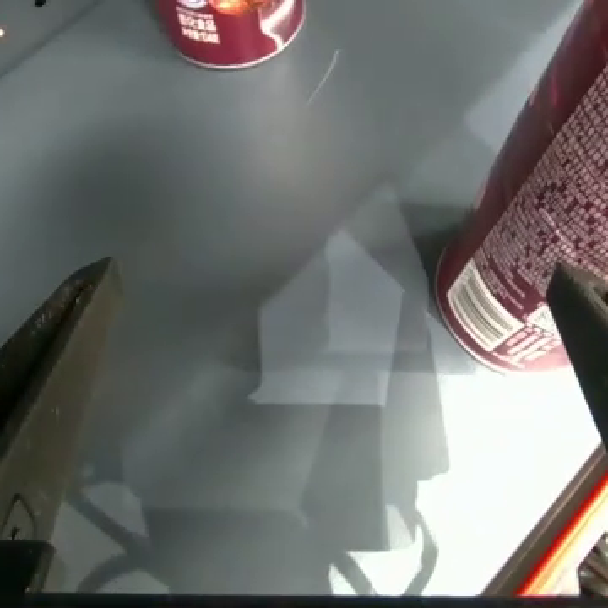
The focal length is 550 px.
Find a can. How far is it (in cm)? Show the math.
Location: (228, 34)
Edge pixels: (168, 34), (296, 34)
Span in the image = 296 - 168 = 128 px
True span ≈ 5.5 cm
Depth = focal length · true span / span in the image = 550 · 5.5 / 128 = 23.6 cm
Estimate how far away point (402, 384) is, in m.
0.19
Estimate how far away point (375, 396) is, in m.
0.19
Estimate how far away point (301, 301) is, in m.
0.21
